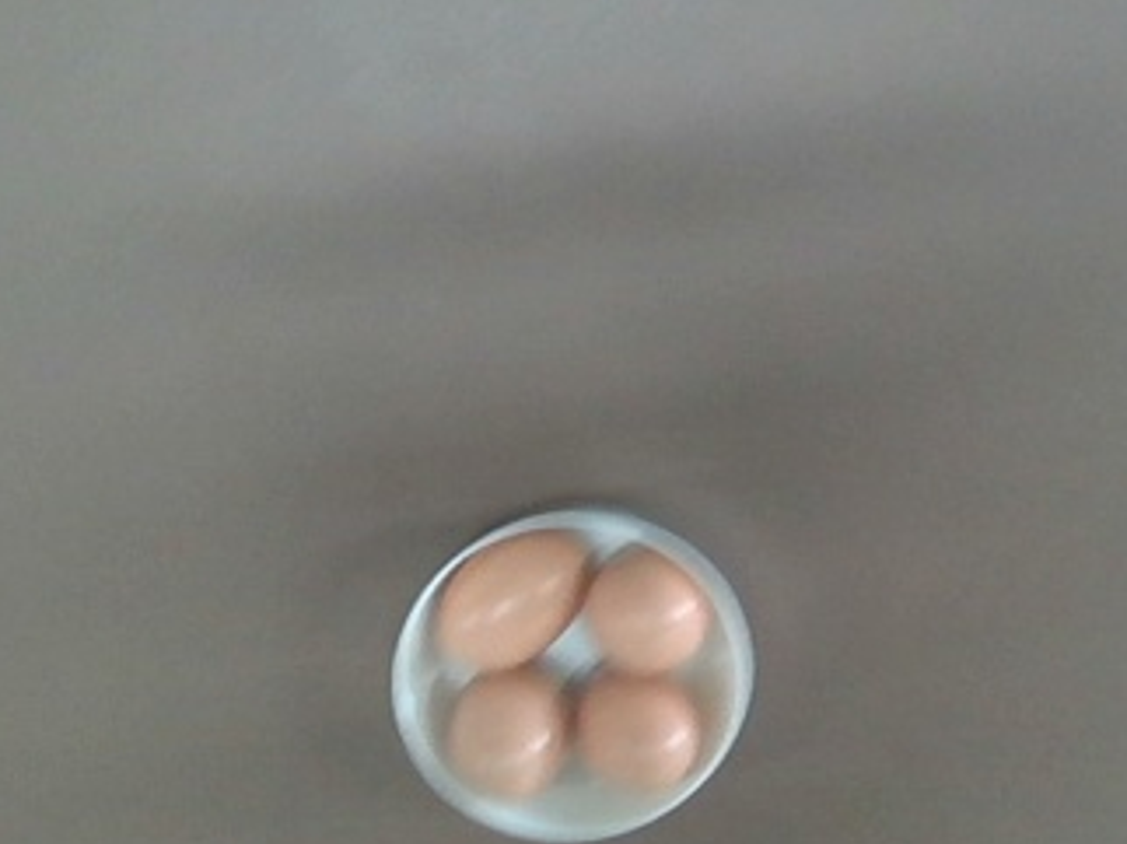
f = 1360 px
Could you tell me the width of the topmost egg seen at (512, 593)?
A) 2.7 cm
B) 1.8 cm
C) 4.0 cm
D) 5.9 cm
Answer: C) 4.0 cm
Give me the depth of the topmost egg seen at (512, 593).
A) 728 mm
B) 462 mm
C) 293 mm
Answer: B) 462 mm
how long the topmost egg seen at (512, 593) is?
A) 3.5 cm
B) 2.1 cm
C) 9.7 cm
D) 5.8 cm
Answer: D) 5.8 cm
